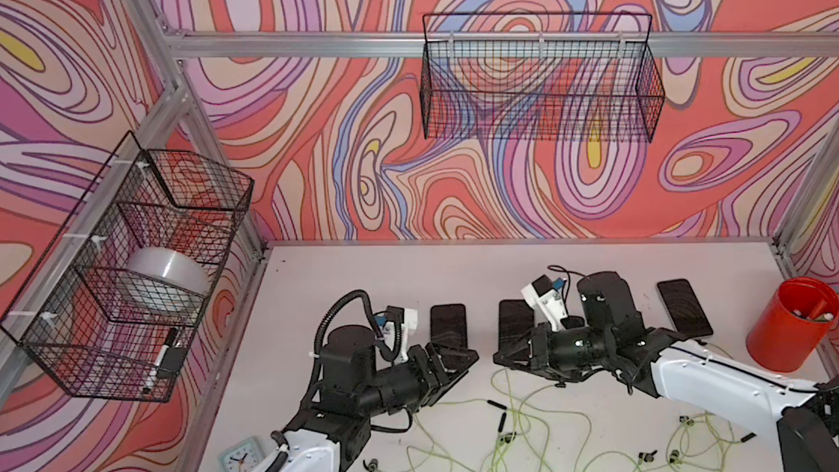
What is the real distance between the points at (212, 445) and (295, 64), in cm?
66.8
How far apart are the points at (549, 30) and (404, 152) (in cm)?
35.9
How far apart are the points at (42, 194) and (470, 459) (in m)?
0.69
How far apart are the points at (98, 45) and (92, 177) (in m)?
0.21
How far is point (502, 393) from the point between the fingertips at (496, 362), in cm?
16.1
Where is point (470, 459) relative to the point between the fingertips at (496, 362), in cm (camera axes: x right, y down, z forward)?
-4.3, 16.8, 7.2
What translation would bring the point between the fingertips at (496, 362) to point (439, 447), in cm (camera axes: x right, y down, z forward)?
-9.4, 15.2, 8.5
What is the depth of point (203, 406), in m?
1.03
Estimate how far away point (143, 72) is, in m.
0.88
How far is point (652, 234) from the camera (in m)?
1.26
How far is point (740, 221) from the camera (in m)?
1.25
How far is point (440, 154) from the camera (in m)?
1.10
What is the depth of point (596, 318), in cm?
72.7
